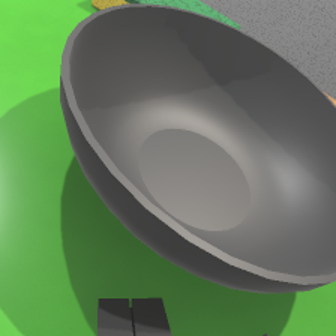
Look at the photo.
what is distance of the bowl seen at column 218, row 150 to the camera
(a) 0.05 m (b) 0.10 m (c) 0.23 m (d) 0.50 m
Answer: (c) 0.23 m
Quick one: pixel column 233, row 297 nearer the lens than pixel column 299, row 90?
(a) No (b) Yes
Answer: (b) Yes
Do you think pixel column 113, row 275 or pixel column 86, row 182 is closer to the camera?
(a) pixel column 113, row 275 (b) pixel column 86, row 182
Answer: (a) pixel column 113, row 275
